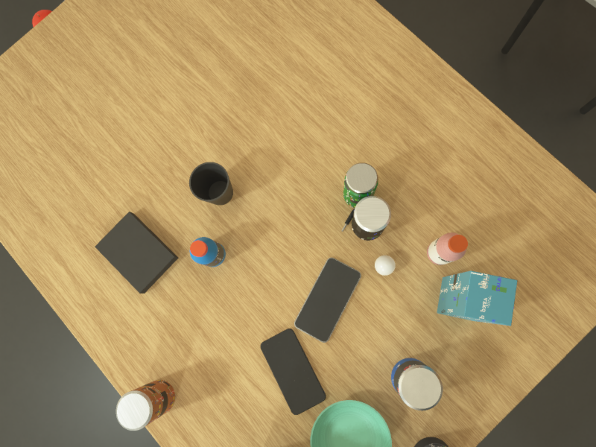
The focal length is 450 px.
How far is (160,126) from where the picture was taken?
100.2 cm

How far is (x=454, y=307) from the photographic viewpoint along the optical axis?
76.7 cm

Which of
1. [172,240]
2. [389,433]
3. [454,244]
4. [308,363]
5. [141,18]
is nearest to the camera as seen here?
[454,244]

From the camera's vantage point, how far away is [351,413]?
0.86 meters

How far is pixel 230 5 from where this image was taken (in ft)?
3.41

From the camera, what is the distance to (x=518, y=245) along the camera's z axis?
897mm

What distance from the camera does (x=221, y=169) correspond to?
35.09 inches

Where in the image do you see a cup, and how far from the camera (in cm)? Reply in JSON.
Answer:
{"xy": [211, 183], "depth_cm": 95.9}

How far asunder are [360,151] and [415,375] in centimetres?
45.7

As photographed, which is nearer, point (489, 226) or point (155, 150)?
point (489, 226)

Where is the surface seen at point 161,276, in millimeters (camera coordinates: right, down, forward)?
(-285, 109, 942)

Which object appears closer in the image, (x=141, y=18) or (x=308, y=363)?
(x=308, y=363)

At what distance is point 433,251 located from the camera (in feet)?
2.77

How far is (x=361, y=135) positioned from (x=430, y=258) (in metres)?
0.29

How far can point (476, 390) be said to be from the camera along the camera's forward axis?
0.86 m

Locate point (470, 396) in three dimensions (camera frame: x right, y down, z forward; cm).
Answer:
(32.6, 32.8, 85.6)

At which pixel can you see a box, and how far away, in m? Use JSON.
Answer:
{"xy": [136, 252], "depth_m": 0.930}

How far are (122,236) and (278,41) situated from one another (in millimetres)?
546

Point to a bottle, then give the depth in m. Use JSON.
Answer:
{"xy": [447, 249], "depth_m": 0.788}

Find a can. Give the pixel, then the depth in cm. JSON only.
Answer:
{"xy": [144, 404], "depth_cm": 78.2}

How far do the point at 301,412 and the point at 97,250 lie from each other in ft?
1.77
